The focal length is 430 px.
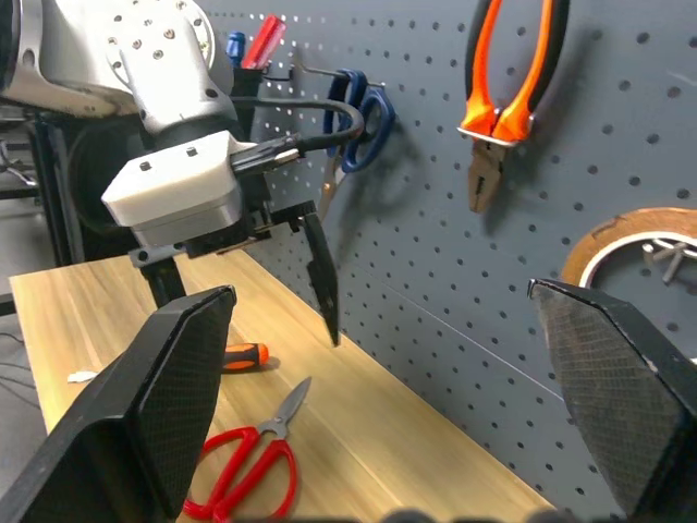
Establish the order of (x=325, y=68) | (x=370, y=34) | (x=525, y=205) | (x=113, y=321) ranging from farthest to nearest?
(x=113, y=321) → (x=325, y=68) → (x=370, y=34) → (x=525, y=205)

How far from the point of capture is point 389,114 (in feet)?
1.059

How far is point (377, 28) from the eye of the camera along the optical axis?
36.3 cm

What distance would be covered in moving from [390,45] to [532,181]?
0.168 meters

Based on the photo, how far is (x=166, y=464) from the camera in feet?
0.225

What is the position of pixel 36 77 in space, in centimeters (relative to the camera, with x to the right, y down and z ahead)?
(-15.7, -9.4, 21.7)

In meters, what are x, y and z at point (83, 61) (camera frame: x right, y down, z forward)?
(-0.137, -0.106, 0.224)

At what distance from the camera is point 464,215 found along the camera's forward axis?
1.095 ft

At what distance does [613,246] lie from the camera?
0.246 meters

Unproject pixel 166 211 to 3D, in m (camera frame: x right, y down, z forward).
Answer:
(-0.065, -0.018, 0.156)

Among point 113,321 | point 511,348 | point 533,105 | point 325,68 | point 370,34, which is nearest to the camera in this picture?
point 533,105

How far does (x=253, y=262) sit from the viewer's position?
646 millimetres

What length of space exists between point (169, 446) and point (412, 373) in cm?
37.8

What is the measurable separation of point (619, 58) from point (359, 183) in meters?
0.234

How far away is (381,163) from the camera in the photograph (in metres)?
0.391

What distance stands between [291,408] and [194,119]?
0.897 ft

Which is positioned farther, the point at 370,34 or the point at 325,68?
the point at 325,68

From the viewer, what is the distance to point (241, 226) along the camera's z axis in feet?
0.654

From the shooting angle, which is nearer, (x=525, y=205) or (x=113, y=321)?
(x=525, y=205)

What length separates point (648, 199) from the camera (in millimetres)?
238

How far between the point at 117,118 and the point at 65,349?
292 millimetres

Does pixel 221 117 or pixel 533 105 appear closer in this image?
pixel 221 117
